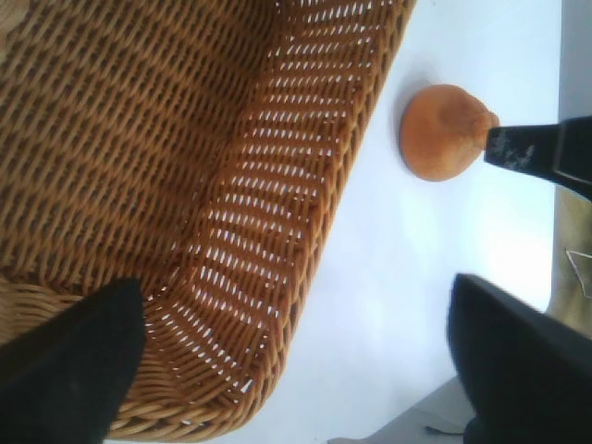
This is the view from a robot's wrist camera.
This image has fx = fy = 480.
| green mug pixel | no green mug in this image |
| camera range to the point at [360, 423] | 43 cm |
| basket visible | true |
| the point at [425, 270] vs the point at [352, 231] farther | the point at [425, 270] |
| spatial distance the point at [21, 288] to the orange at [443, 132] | 32 cm |
